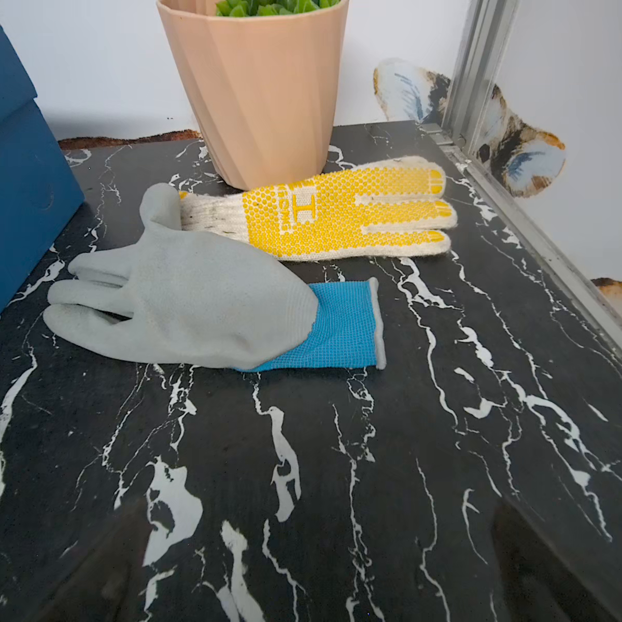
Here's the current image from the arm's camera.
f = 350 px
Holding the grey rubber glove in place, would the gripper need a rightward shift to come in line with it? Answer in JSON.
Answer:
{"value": false}
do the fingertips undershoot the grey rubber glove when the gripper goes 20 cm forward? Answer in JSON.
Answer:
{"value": false}
